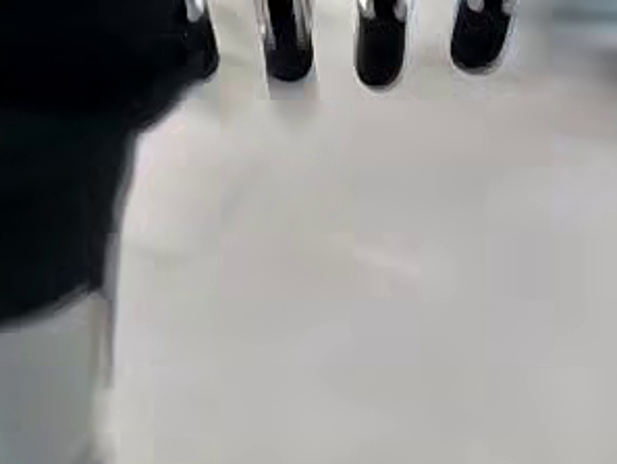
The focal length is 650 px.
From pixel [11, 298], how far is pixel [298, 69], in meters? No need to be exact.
~0.16 m
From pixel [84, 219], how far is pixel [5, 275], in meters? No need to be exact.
~0.01 m
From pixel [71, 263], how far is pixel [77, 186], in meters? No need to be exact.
~0.01 m
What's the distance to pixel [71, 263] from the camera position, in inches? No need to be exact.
~3 in
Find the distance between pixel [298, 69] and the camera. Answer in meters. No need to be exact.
~0.22 m
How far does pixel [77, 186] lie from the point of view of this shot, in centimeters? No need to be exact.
~8 cm
